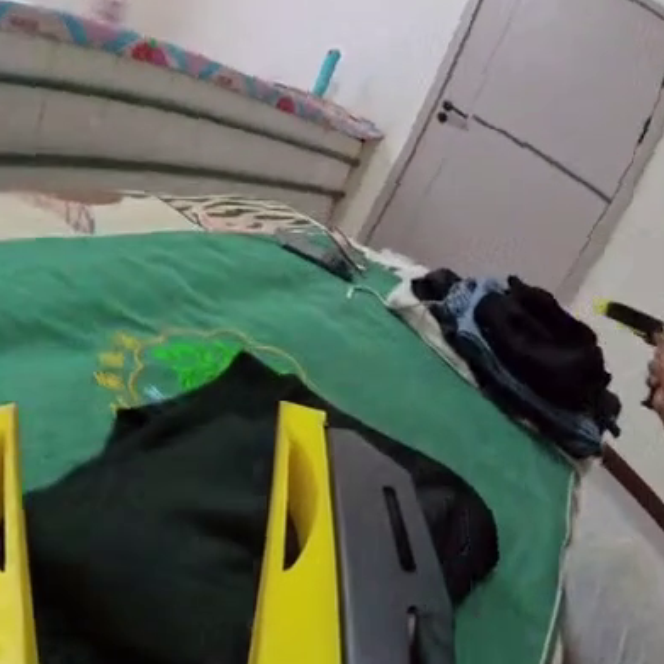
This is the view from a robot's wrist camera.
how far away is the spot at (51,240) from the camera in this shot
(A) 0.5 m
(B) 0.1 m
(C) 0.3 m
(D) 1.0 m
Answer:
A
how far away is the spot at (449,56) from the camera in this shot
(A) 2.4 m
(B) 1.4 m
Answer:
A
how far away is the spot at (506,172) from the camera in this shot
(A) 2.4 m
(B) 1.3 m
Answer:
A
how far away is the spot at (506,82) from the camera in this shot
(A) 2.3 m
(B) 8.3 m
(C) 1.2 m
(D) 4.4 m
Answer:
A
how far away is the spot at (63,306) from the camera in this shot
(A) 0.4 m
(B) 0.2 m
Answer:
A
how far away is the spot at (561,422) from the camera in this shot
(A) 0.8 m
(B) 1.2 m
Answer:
A
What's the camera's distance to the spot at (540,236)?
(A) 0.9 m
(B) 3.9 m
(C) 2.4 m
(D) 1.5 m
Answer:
C
